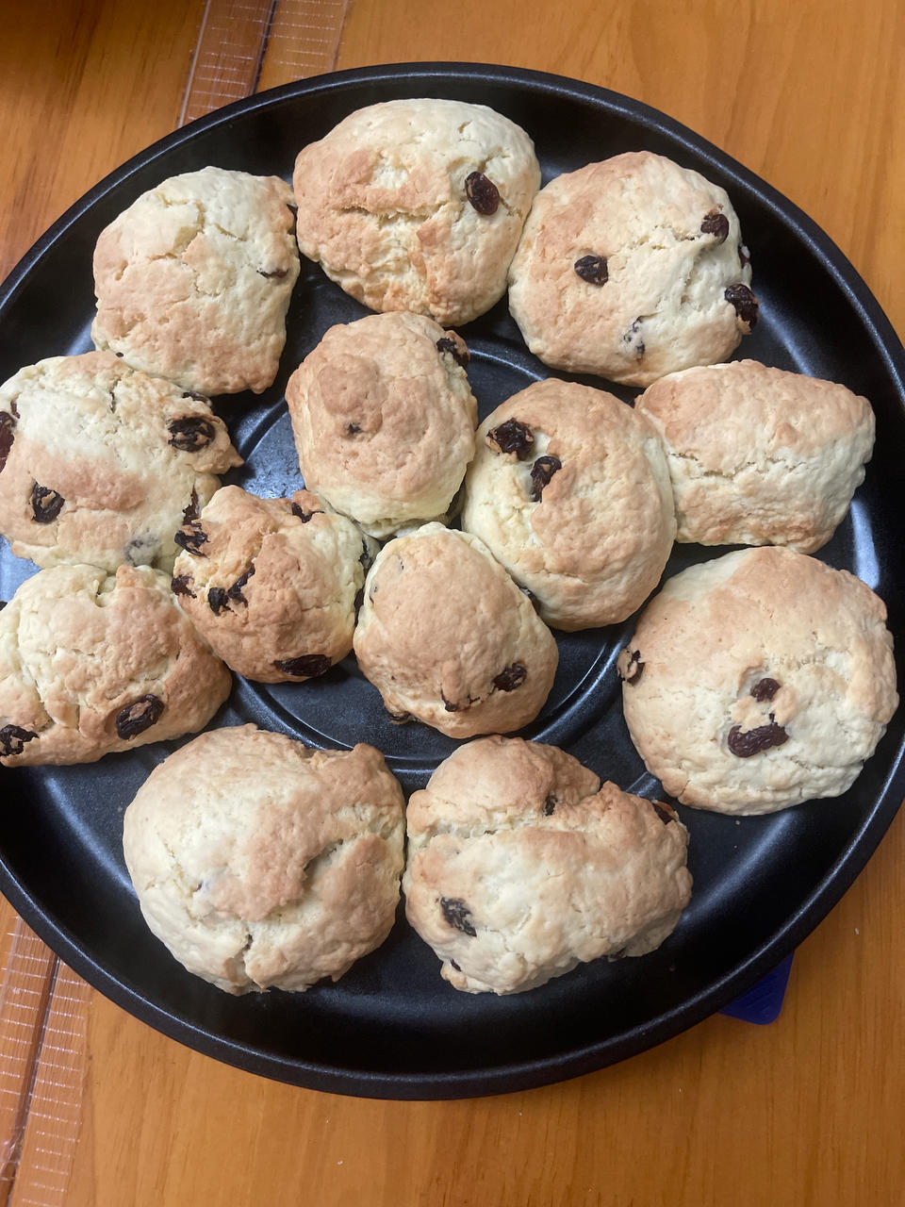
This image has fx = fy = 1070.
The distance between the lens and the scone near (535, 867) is 27.6 cm.
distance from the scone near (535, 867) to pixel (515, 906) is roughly 1.1 cm
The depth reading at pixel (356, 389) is 27.3 cm.
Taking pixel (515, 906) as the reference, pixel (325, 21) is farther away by 7.4 cm.
